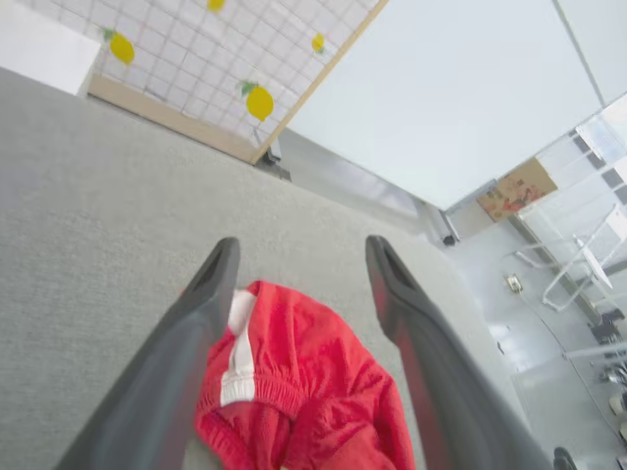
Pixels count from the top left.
far object the shorts @ (304, 399) vs point (270, 136) = point (270, 136)
depth at point (294, 302) = 26.4 cm
point (104, 316) depth = 20.1 cm
point (624, 371) camera depth = 235.3 cm
point (124, 193) z-depth = 25.9 cm
